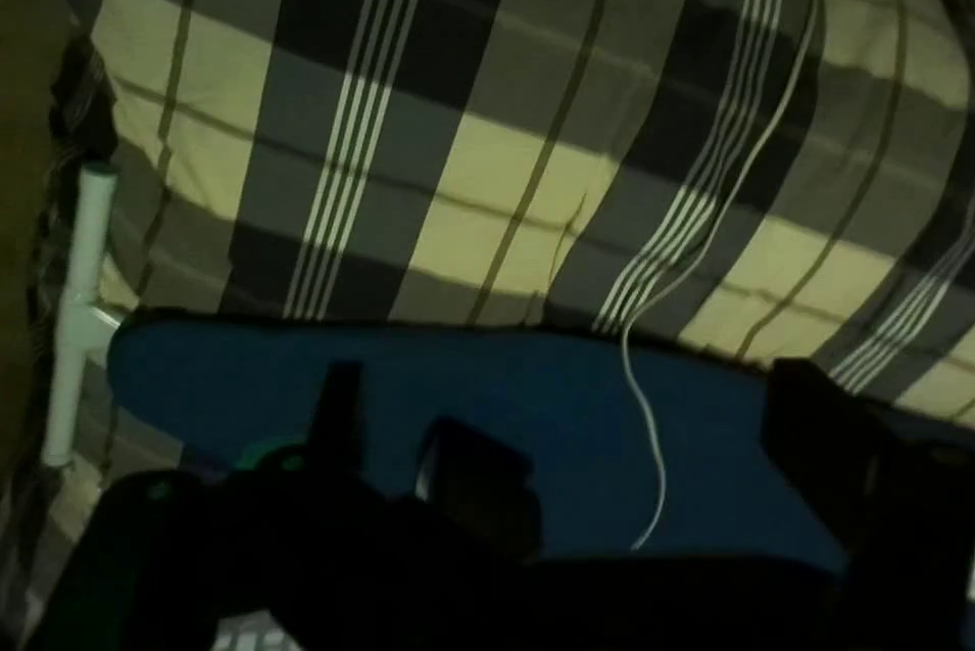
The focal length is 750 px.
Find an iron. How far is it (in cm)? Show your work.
Location: (486, 492)
Edge pixels: (425, 444), (541, 524)
Size in the image = √((541 - 425)² + (524 - 444)²) = 141 px
True size ≈ 13.5 cm
Depth = focal length × true size / size in the image = 750 × 13.5 / 141 = 71.8 cm
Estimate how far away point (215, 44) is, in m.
0.58
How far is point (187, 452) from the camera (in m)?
0.77
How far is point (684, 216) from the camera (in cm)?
66.5
